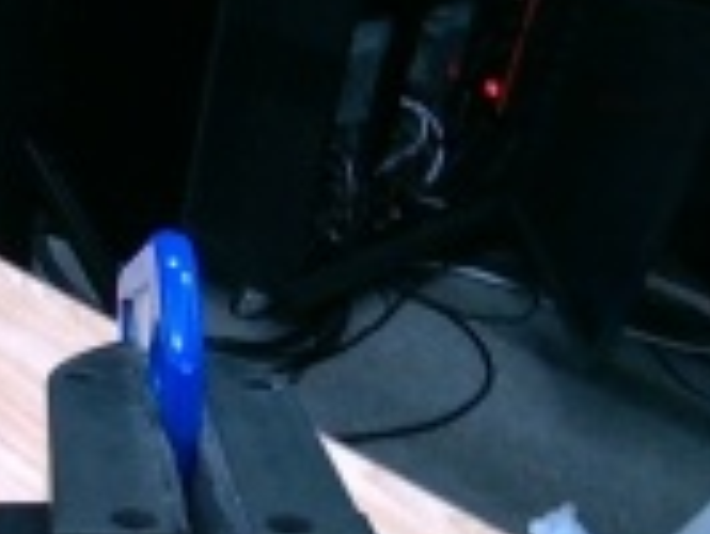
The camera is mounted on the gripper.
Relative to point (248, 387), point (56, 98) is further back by 1.60 m.
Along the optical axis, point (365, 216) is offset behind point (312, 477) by 1.91 m.
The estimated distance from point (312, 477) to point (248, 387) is 0.02 m.
